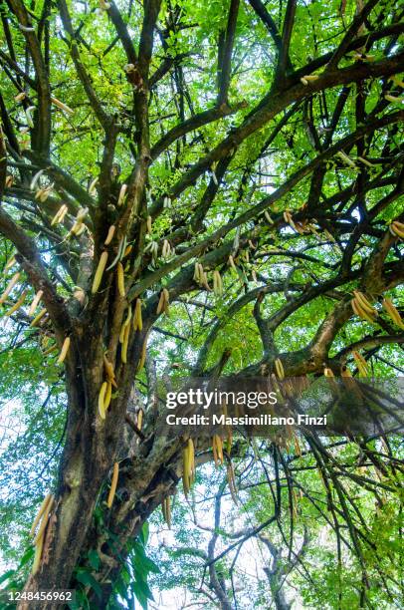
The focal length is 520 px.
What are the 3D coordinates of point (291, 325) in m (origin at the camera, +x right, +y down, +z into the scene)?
(0.73, 0.17, 4.24)

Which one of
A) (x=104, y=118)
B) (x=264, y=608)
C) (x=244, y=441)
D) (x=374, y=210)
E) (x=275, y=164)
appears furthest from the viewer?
(x=264, y=608)

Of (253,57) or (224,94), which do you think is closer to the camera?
(224,94)

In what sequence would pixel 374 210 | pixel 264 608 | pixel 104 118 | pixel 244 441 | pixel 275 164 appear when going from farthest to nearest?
pixel 264 608 > pixel 275 164 > pixel 244 441 > pixel 374 210 > pixel 104 118

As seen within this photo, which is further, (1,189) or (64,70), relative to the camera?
(64,70)

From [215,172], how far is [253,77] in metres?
1.54

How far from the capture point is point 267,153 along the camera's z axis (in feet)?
12.8

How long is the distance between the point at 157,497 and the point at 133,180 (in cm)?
156

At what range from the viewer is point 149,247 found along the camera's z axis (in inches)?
102

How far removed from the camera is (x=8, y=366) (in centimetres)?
384

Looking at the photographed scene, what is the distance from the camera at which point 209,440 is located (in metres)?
2.72

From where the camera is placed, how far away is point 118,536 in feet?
8.00

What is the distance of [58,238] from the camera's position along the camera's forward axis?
3.03m

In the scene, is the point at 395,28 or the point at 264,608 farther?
the point at 264,608

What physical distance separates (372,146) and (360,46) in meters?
1.08

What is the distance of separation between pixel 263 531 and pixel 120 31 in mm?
5892

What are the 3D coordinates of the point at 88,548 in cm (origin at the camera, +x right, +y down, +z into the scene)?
(-51, 109, 232)

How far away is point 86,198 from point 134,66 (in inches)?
31.1

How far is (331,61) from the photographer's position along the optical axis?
2395 mm

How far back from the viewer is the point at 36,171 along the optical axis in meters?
2.78

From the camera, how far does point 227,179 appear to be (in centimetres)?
357

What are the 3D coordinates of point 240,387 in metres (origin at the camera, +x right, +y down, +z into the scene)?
(0.20, 0.44, 2.75)

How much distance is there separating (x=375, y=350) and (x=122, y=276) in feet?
6.76
